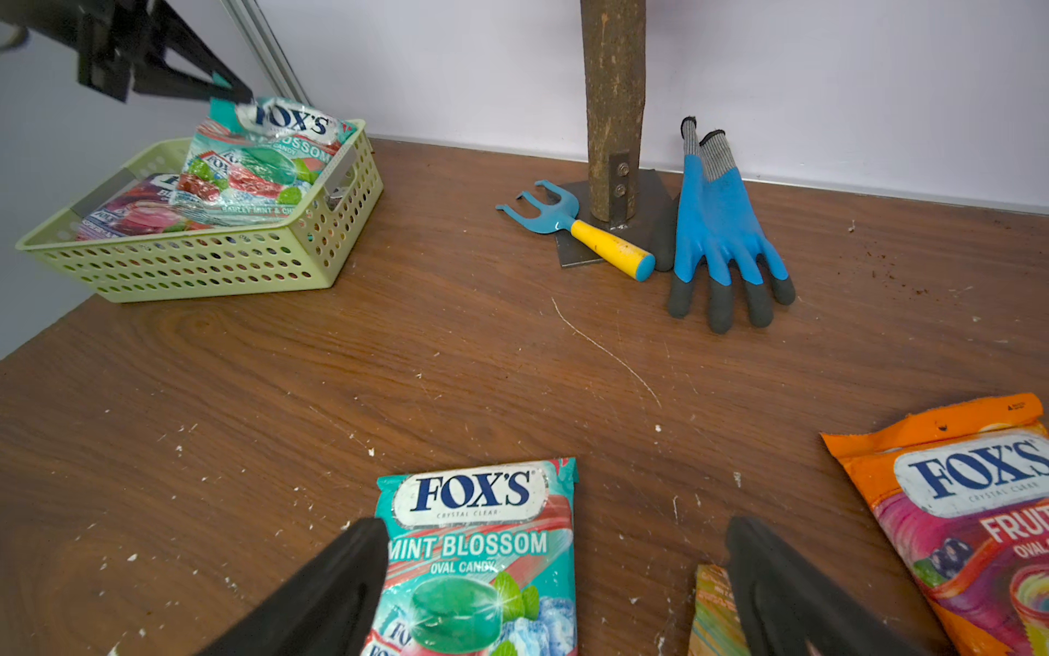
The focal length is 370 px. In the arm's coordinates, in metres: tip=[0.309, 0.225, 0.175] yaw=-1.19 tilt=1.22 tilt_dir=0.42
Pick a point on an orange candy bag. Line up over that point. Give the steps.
Orange candy bag: at (948, 474)
Going straight down, the gripper lands at: (575, 622)
Gap right in the image ≈ 0.226 m
Gap up in the image ≈ 0.064 m
Image right, in the arm's axes = (cos(yaw), sin(yaw)) = (cos(-1.19), sin(-1.19)) = (0.372, -0.928)
Image up, in the arm's axes = (-sin(yaw), cos(yaw)) = (0.928, 0.372)
Move = gap right × image right + gap up × image up = 0.226 × (0.372, -0.928) + 0.064 × (0.928, 0.372) = (0.143, -0.186) m
Goal = tip + move = (0.309, 0.225) + (0.143, -0.186) = (0.452, 0.039) m
Distance to move = √(0.143² + (-0.186)²) = 0.235 m
Lined up before moving (within 0.02 m)? 0.235 ≥ 0.02, so no
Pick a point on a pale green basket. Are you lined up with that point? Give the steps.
Pale green basket: at (289, 256)
Going straight down, the gripper lands at: (575, 622)
Gap right in the image ≈ -0.271 m
Gap up in the image ≈ 0.276 m
Image right, in the arm's axes = (cos(yaw), sin(yaw)) = (cos(-1.19), sin(-1.19)) = (0.372, -0.928)
Image up, in the arm's axes = (-sin(yaw), cos(yaw)) = (0.928, 0.372)
Move = gap right × image right + gap up × image up = -0.271 × (0.372, -0.928) + 0.276 × (0.928, 0.372) = (0.155, 0.354) m
Goal = tip + move = (0.309, 0.225) + (0.155, 0.354) = (0.464, 0.579) m
Distance to move = √(0.155² + 0.354²) = 0.386 m
Lined up (within 0.02 m)? 0.386 ≥ 0.02, so no
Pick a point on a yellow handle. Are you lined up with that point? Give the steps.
Yellow handle: at (620, 253)
Going straight down, the gripper lands at: (575, 622)
Gap right in the image ≈ 0.061 m
Gap up in the image ≈ 0.262 m
Image right, in the arm's axes = (cos(yaw), sin(yaw)) = (cos(-1.19), sin(-1.19)) = (0.372, -0.928)
Image up, in the arm's axes = (-sin(yaw), cos(yaw)) = (0.928, 0.372)
Move = gap right × image right + gap up × image up = 0.061 × (0.372, -0.928) + 0.262 × (0.928, 0.372) = (0.266, 0.041) m
Goal = tip + move = (0.309, 0.225) + (0.266, 0.041) = (0.575, 0.266) m
Distance to move = √(0.266² + 0.041²) = 0.269 m
Lined up (within 0.02 m)? 0.269 ≥ 0.02, so no
